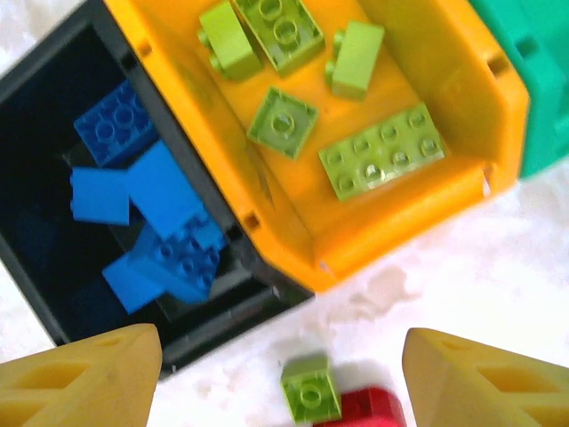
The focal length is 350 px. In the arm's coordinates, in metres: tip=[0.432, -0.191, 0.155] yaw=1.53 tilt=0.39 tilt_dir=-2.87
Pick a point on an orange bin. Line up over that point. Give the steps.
Orange bin: at (400, 222)
Where the gripper would land: (301, 273)
Error right in the picture ≈ 0.049 m
Error up in the picture ≈ 0.024 m
Picture right, in the arm's axes = (cos(yaw), sin(yaw)) = (cos(1.53), sin(1.53)) = (0.041, 0.999)
Picture up, in the arm's axes = (-sin(yaw), cos(yaw)) = (-0.999, 0.041)
Move = error right * picture right + error up * picture up = 0.049 * (0.041, 0.999) + 0.024 * (-0.999, 0.041) = (-0.022, 0.050) m
Goal = tip + move = (0.432, -0.191) + (-0.022, 0.050) = (0.410, -0.141) m
Distance to move = sqrt((-0.022)^2 + 0.050^2) = 0.055 m
Already lined up (within 0.02 m)? 0.055 >= 0.02, so no
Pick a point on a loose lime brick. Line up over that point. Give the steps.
Loose lime brick: at (311, 387)
Where the gripper would land: (301, 273)
Error right in the picture ≈ 0.004 m
Error up in the picture ≈ -0.084 m
Picture right, in the arm's axes = (cos(yaw), sin(yaw)) = (cos(1.53), sin(1.53)) = (0.041, 0.999)
Picture up, in the arm's axes = (-sin(yaw), cos(yaw)) = (-0.999, 0.041)
Move = error right * picture right + error up * picture up = 0.004 * (0.041, 0.999) + (-0.084) * (-0.999, 0.041) = (0.084, 0.001) m
Goal = tip + move = (0.432, -0.191) + (0.084, 0.001) = (0.516, -0.190) m
Distance to move = sqrt(0.084^2 + 0.001^2) = 0.084 m
Already lined up (within 0.02 m)? 0.084 >= 0.02, so no
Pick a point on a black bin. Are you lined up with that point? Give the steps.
Black bin: at (40, 231)
Where the gripper would land: (301, 273)
Error right in the picture ≈ -0.149 m
Error up in the picture ≈ 0.016 m
Picture right, in the arm's axes = (cos(yaw), sin(yaw)) = (cos(1.53), sin(1.53)) = (0.041, 0.999)
Picture up, in the arm's axes = (-sin(yaw), cos(yaw)) = (-0.999, 0.041)
Move = error right * picture right + error up * picture up = -0.149 * (0.041, 0.999) + 0.016 * (-0.999, 0.041) = (-0.022, -0.148) m
Goal = tip + move = (0.432, -0.191) + (-0.022, -0.148) = (0.410, -0.339) m
Distance to move = sqrt((-0.022)^2 + (-0.148)^2) = 0.150 m
Lined up (within 0.02 m)? 0.150 >= 0.02, so no
